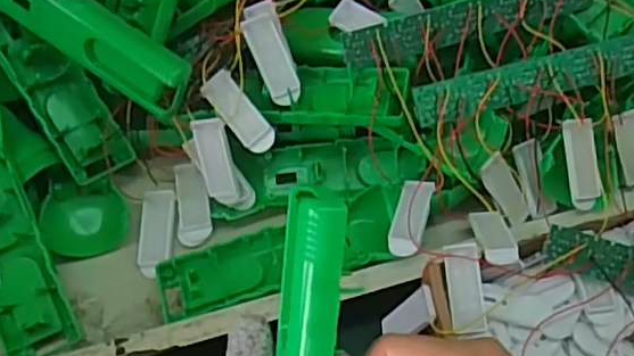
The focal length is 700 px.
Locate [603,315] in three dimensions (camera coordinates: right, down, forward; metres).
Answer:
(0.169, 0.081, 0.402)

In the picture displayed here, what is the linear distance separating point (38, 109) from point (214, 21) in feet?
0.40

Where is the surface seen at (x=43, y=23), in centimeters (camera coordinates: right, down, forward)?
(-15.7, -9.0, 42.3)

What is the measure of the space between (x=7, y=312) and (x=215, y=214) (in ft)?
0.43

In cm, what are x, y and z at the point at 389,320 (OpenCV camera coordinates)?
(4.5, 8.8, 43.1)

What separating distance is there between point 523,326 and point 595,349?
0.144 ft

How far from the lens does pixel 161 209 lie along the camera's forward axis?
0.46 metres

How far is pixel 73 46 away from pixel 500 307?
29.3 centimetres

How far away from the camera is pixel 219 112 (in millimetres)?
433

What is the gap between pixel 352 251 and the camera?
42.5 centimetres

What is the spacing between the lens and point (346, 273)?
0.42 m

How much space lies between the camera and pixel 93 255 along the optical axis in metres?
0.45

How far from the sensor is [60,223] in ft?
1.49

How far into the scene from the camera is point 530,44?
439mm

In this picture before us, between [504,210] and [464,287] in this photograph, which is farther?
[504,210]

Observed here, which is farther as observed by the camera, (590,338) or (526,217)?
(526,217)

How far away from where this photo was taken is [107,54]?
1.393ft

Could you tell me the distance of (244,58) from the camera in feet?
1.43

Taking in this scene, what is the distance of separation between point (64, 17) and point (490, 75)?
0.831ft

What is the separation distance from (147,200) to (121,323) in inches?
3.07
